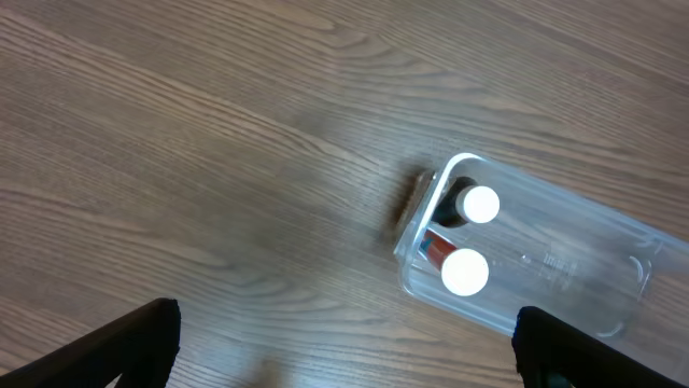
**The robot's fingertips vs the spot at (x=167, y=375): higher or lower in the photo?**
Higher.

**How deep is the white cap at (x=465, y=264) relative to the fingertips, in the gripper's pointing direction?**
About 0.135 m.

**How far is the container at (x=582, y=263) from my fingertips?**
About 0.422 m.

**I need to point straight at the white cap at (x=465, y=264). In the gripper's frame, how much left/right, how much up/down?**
0.087 m to the right and 0.084 m down.

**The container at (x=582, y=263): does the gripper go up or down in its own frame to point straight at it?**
Down.

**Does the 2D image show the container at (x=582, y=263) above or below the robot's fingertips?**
Above.

